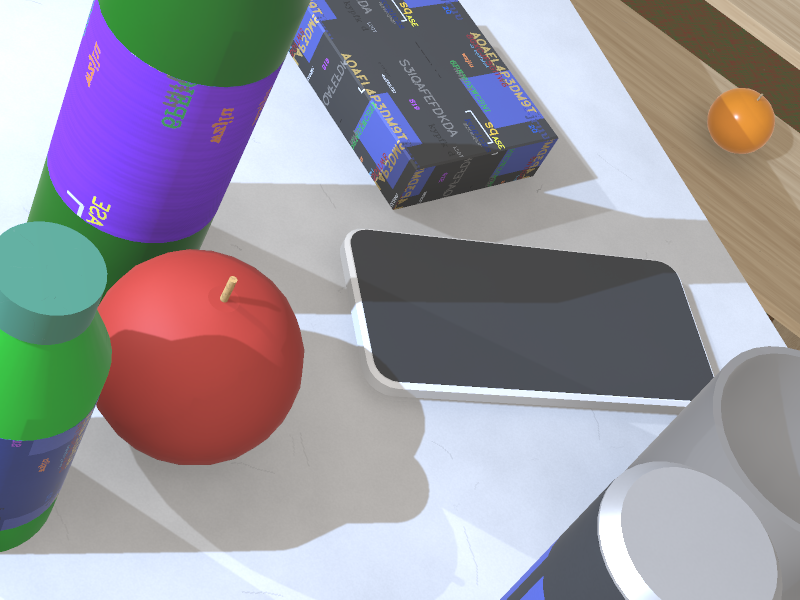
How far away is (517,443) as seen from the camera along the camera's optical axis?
554 mm

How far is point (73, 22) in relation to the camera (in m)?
0.597

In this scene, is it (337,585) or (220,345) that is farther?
(337,585)

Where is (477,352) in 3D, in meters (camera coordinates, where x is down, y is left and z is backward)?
(0.020, -0.029, -0.562)

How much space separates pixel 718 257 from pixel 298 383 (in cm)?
25.6

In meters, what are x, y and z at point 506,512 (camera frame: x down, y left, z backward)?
(0.076, -0.038, -0.533)

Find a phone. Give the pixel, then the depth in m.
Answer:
(520, 324), 0.579 m

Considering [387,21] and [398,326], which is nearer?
[398,326]

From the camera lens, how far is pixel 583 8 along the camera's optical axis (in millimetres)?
1839

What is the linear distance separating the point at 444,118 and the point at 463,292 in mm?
76

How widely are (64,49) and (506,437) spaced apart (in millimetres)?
229

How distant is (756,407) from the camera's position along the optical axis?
1.763 feet

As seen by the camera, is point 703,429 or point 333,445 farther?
point 333,445

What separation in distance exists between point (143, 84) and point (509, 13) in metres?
0.309

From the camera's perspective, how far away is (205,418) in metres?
0.452

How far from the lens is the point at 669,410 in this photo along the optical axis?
589mm

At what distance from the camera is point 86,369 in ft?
1.305

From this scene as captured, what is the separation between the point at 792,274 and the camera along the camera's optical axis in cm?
168.4
